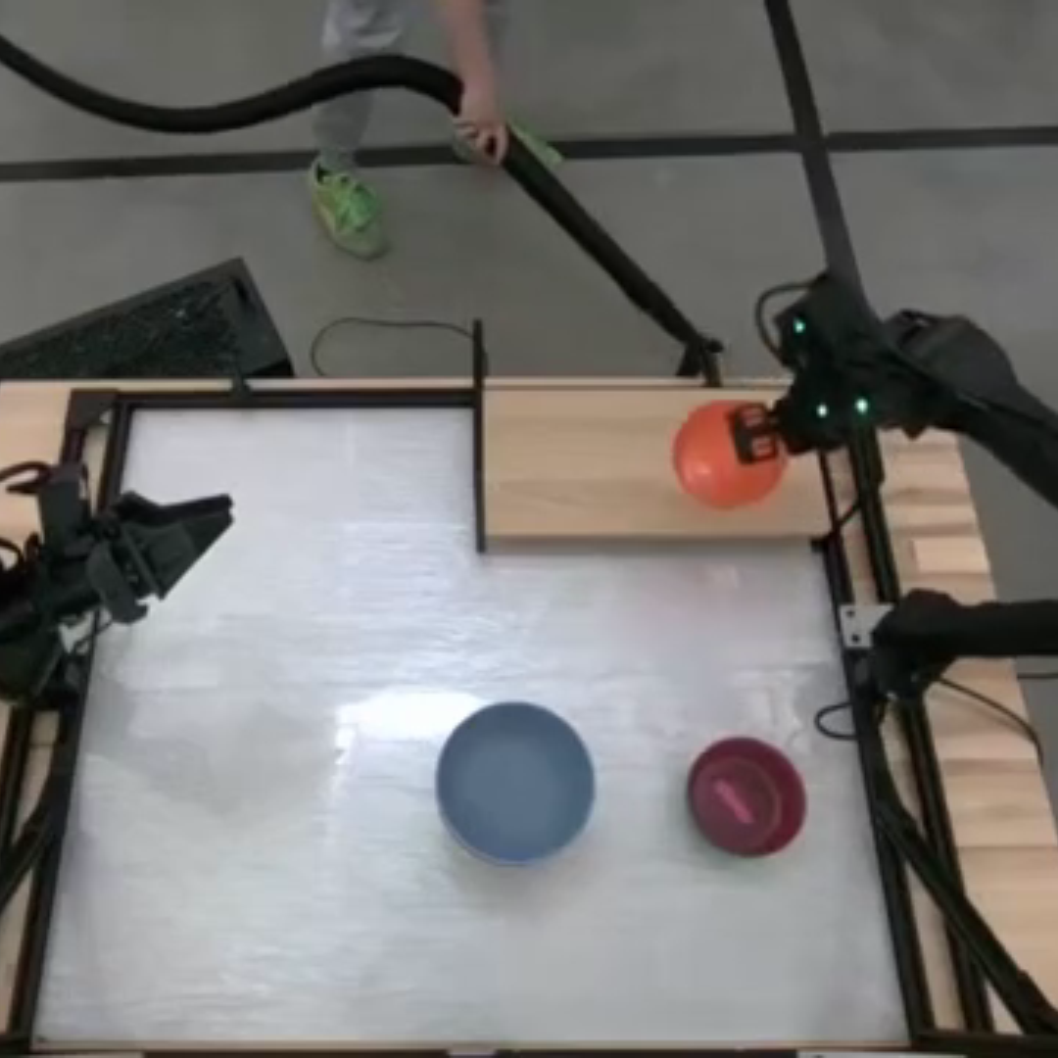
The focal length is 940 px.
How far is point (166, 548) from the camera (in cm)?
68.6
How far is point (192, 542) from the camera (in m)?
0.689
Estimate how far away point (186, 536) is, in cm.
68.6
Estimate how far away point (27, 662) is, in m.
0.909
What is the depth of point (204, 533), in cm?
69.2
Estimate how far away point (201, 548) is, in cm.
69.3
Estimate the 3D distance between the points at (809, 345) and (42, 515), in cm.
62.5
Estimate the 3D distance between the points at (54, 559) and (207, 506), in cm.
12.2
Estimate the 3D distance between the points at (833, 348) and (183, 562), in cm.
54.7
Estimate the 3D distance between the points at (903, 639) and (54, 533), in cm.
76.4
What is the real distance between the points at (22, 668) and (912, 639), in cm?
85.5
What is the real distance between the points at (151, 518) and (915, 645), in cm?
71.0
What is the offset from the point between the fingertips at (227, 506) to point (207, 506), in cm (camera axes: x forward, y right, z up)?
2.2, -2.2, 0.1
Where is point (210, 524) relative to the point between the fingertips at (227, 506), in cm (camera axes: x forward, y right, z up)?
-3.2, -0.5, -1.4
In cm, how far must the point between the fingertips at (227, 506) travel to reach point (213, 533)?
3.7
